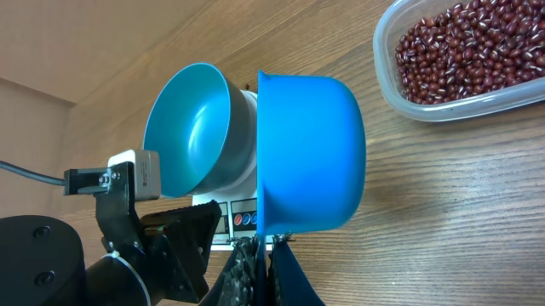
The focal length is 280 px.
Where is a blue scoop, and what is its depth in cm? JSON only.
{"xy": [311, 134], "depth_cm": 9.1}
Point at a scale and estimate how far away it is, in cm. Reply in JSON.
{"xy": [235, 196], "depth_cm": 36.2}
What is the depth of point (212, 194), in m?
0.387
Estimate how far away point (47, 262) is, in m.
0.126
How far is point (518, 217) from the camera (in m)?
0.211
